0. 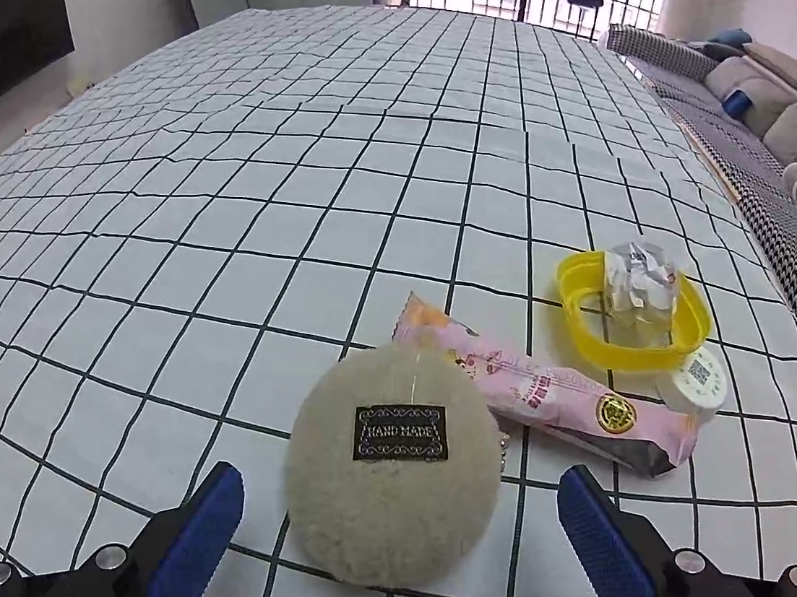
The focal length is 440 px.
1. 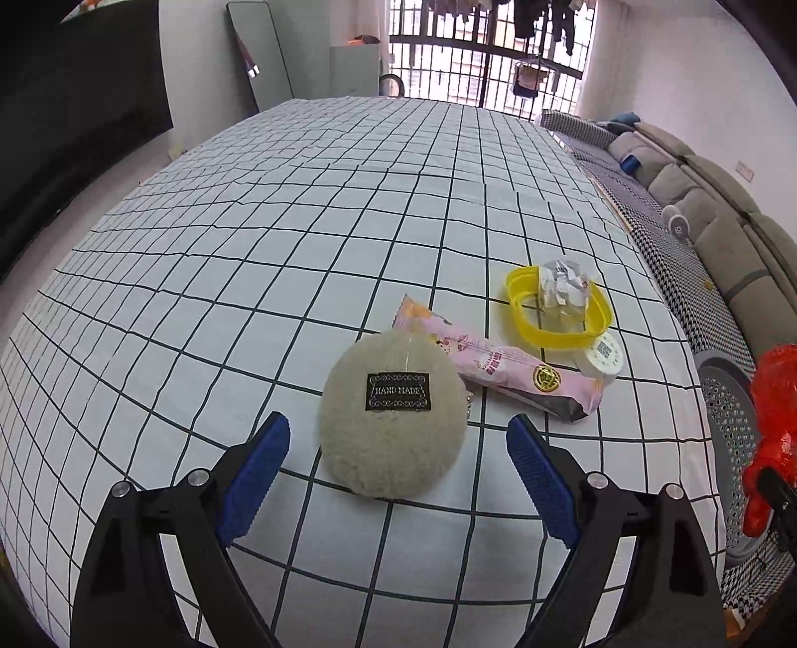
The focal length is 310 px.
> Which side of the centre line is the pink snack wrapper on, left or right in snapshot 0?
right
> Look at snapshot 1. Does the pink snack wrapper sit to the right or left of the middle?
right
